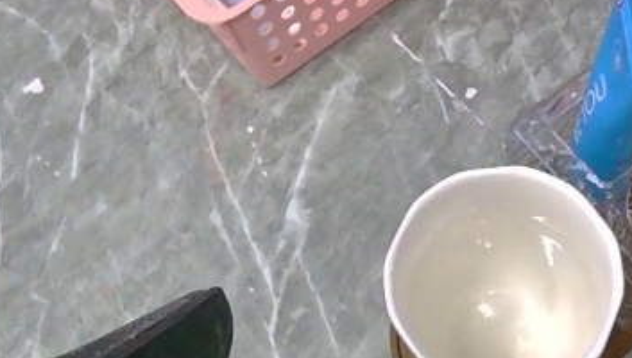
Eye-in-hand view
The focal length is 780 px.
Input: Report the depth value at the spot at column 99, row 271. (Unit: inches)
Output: Looks like 17.6 inches.
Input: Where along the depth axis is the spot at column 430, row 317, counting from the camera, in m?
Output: That's 0.292 metres.
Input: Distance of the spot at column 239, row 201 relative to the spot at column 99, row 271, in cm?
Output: It comes to 8.2 centimetres.
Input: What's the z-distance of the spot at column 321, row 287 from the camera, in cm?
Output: The spot at column 321, row 287 sits about 41.6 centimetres away.
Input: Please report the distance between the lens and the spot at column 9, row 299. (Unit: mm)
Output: The camera is 451 millimetres from the spot at column 9, row 299.
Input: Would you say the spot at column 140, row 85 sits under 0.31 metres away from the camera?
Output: no
